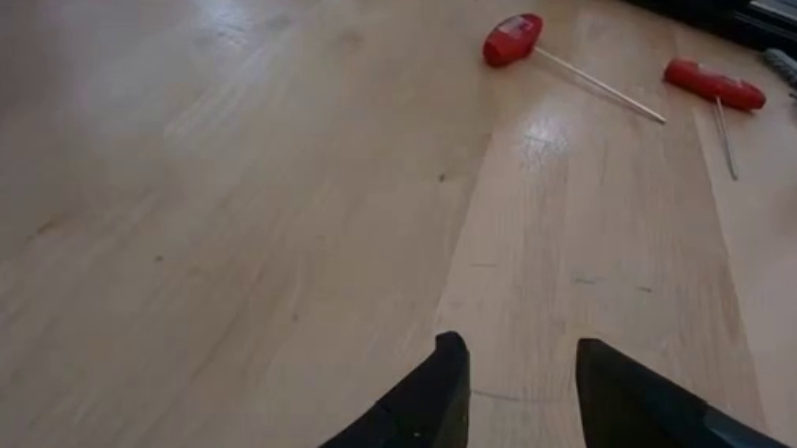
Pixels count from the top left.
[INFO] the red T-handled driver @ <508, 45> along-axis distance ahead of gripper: 25.2 centimeters
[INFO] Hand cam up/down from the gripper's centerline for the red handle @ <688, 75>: up
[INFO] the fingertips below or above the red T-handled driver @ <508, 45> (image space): below
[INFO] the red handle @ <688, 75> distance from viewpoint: 37.3 centimeters
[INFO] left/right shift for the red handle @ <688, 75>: right: 14.7 centimeters
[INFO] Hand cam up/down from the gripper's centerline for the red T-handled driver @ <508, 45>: up
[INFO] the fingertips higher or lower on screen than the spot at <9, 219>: lower
